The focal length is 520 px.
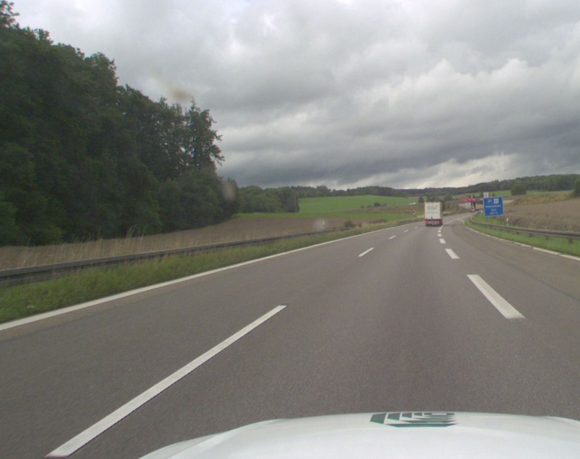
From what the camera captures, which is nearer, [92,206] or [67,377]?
[67,377]

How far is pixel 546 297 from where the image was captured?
884 centimetres

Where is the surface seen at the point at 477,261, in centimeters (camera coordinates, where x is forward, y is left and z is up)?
(1719, -665, -111)

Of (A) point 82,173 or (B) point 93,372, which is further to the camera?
(A) point 82,173

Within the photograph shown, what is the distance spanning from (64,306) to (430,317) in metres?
6.90

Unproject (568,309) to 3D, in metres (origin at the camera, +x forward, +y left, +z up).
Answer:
(7.61, -4.52, -1.30)

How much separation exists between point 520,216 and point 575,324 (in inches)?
2571

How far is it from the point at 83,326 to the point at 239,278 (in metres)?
6.17

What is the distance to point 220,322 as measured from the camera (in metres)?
8.25

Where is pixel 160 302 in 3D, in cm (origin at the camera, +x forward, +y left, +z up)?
(1053, 226, -134)

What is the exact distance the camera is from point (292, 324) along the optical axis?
305 inches

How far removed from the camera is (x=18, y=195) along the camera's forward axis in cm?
7315

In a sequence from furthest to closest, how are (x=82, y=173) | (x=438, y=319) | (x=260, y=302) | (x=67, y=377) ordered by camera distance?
(x=82, y=173) > (x=260, y=302) > (x=438, y=319) > (x=67, y=377)

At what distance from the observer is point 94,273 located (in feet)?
39.7

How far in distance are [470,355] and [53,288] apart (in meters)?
8.26

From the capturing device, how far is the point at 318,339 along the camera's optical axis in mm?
6684

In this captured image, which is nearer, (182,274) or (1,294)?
(1,294)

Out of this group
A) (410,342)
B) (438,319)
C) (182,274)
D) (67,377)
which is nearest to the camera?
(67,377)

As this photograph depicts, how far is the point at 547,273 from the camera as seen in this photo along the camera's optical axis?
40.8ft

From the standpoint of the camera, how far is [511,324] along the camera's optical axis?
682 centimetres

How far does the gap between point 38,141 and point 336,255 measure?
62502 millimetres

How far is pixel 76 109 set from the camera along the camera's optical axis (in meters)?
81.0

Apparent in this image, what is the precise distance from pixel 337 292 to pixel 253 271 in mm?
5654
